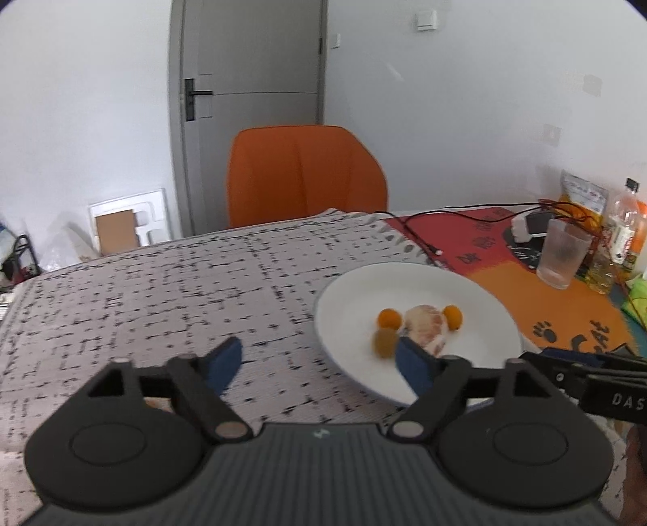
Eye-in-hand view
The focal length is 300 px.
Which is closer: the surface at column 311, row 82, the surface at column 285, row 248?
surface at column 285, row 248
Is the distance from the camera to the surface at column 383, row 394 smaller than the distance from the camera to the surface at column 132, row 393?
nope
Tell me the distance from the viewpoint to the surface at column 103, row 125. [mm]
1115
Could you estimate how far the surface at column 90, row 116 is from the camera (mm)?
1050
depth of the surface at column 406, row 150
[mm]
1117
